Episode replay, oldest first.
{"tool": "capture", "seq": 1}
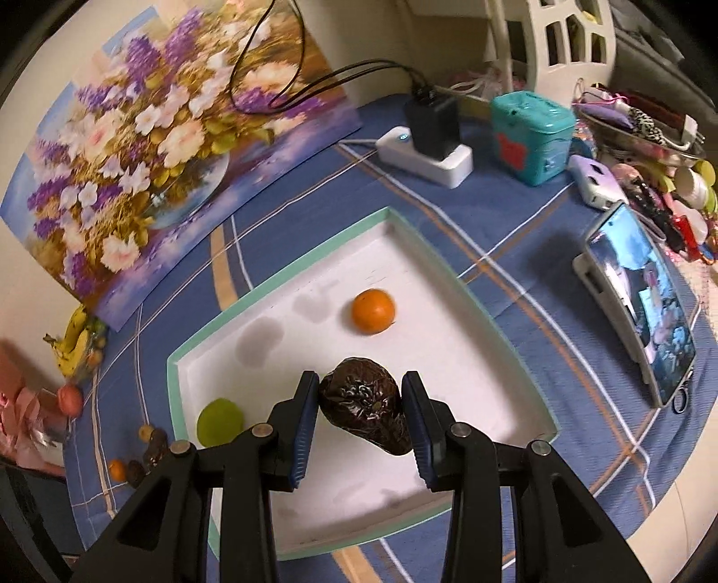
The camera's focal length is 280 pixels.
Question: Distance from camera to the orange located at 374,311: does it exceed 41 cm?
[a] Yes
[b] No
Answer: b

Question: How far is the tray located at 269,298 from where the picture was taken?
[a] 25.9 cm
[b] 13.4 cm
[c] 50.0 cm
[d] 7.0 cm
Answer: a

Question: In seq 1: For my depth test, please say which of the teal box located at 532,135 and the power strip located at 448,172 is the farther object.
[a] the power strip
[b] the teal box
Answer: a

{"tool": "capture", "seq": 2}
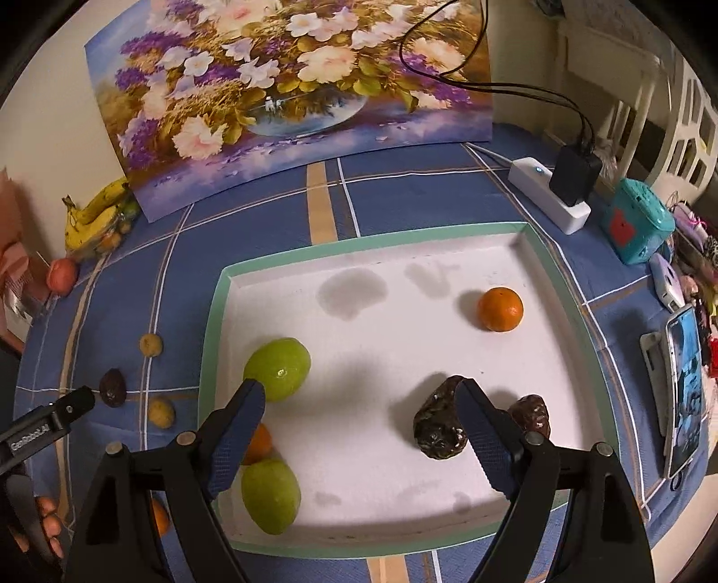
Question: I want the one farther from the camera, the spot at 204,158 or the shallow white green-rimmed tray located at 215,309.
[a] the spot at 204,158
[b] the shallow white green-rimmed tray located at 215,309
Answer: a

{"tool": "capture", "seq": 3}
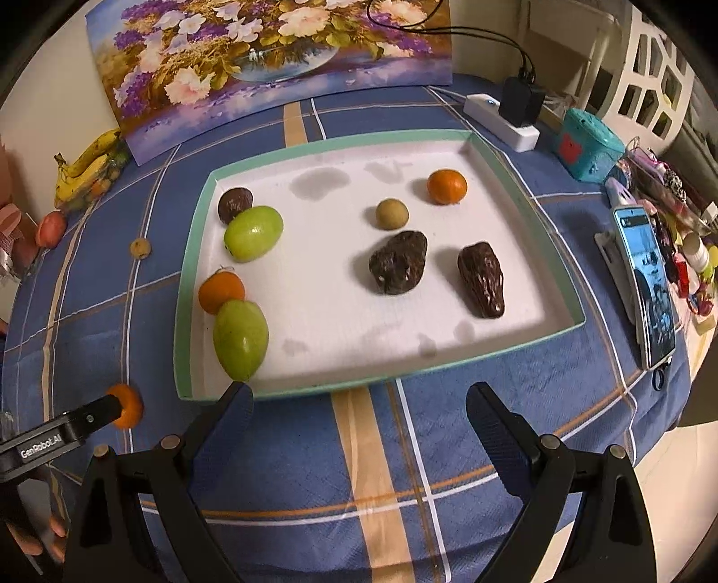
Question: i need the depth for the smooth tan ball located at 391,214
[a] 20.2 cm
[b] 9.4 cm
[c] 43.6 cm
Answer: a

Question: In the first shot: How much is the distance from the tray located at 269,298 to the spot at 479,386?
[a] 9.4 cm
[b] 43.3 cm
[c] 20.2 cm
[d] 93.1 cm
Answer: c

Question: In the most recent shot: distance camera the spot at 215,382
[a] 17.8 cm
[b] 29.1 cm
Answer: a

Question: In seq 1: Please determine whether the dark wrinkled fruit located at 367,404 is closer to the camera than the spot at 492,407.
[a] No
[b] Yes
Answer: b

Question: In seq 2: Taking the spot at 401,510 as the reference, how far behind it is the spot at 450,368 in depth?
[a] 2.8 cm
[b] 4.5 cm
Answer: b

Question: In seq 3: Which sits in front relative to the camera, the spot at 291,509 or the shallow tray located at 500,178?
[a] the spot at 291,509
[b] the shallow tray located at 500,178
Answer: a

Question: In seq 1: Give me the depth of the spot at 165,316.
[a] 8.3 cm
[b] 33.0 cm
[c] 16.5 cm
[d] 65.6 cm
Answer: b

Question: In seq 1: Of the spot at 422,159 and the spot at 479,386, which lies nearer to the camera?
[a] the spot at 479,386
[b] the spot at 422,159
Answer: a

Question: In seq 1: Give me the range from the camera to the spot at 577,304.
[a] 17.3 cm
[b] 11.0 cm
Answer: a

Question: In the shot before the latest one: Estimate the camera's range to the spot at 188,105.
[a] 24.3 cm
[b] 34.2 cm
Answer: a

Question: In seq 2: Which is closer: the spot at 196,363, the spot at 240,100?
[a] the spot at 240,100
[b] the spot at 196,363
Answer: b

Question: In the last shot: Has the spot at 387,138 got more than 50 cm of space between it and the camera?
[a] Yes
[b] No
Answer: b

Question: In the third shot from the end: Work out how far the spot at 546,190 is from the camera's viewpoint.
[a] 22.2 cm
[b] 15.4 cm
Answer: a

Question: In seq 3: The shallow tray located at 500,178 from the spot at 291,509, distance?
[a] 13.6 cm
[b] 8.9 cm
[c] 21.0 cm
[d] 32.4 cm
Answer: d

